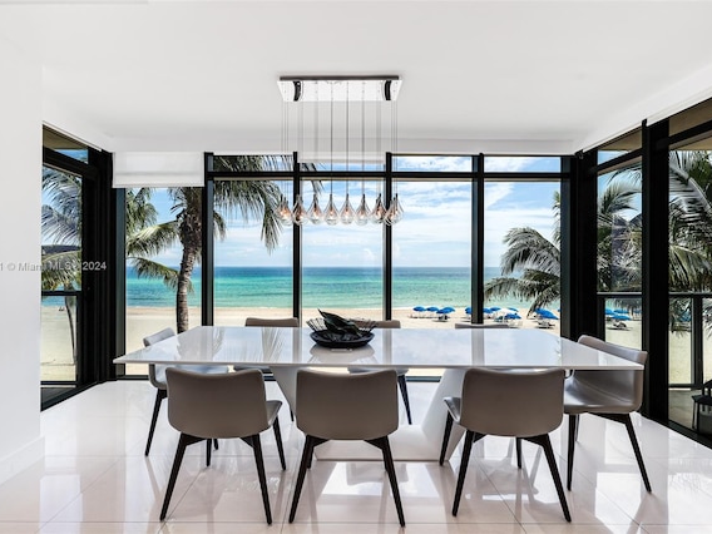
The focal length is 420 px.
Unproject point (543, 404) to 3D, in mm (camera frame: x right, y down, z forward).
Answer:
(903, 662, 2053)

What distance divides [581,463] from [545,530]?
2.89 ft

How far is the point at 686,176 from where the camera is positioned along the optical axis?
3.27m

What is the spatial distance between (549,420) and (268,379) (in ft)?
10.3

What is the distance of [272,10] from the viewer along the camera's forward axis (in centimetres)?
218

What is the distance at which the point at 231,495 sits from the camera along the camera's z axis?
7.46 feet

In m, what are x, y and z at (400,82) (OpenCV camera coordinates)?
(0.31, -1.30, 2.96)

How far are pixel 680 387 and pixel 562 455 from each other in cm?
129

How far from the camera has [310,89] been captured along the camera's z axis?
3081 mm

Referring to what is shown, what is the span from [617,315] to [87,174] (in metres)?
5.28

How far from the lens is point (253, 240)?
4940 mm

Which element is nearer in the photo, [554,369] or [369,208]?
[554,369]

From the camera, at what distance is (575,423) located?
245cm

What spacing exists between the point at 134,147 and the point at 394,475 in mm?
4056

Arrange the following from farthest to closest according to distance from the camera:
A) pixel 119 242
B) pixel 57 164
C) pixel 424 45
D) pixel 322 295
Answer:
1. pixel 322 295
2. pixel 119 242
3. pixel 57 164
4. pixel 424 45

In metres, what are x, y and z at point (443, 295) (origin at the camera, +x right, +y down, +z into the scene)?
(1.41, 0.46, 6.88)

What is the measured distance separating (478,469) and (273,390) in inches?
87.5

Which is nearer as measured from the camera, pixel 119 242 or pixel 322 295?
pixel 119 242

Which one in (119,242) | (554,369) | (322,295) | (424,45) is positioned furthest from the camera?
(322,295)

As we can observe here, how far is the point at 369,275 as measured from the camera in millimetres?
4821

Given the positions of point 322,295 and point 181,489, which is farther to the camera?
point 322,295

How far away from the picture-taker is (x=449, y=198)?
5288 mm

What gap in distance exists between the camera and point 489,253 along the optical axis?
4.70m
